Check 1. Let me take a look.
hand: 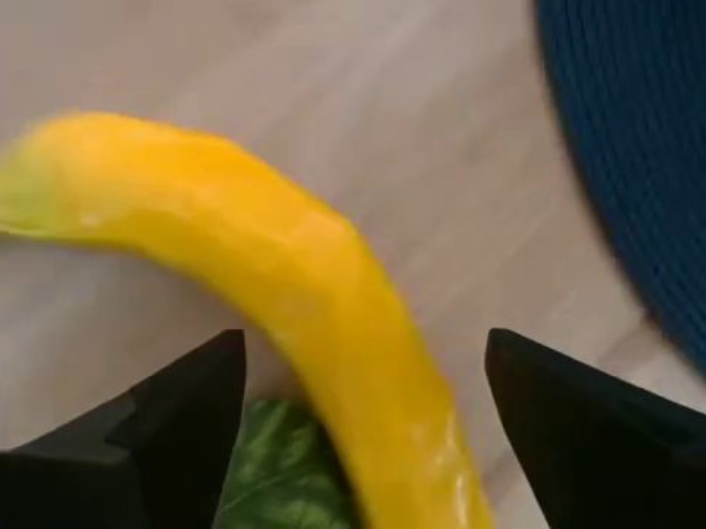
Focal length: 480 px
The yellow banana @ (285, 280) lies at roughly 99 mm from the camera.
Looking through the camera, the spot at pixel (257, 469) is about 110 mm away.
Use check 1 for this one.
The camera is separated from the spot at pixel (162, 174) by 94 mm.
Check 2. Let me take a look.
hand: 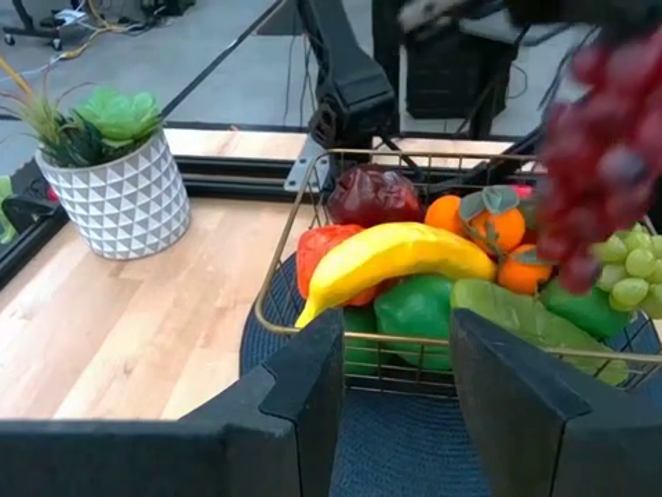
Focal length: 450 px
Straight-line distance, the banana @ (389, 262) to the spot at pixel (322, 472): 217 mm.
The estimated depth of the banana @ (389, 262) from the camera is 290 mm.
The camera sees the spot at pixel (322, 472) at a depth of 80 mm.
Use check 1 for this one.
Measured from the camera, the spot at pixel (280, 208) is 100 mm away.
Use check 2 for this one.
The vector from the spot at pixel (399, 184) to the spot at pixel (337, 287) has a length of 144 mm.
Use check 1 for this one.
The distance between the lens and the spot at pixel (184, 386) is 72 mm.
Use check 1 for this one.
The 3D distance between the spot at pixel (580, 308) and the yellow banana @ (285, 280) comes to 105 mm.
